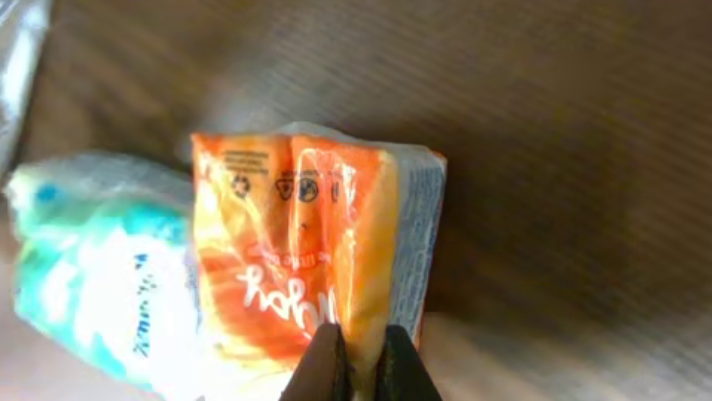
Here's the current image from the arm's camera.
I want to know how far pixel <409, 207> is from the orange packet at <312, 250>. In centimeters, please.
2.0 centimetres
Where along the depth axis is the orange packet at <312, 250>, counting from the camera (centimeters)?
9.1 centimetres
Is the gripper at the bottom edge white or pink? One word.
Black
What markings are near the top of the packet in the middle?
It has small dark printed symbols, including a recycling-style mark, and some tiny text.
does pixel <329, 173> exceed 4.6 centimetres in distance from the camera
Yes
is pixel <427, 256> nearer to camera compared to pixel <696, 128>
No
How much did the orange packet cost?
The photo doesn't show what the packet cost, so I can't tell.
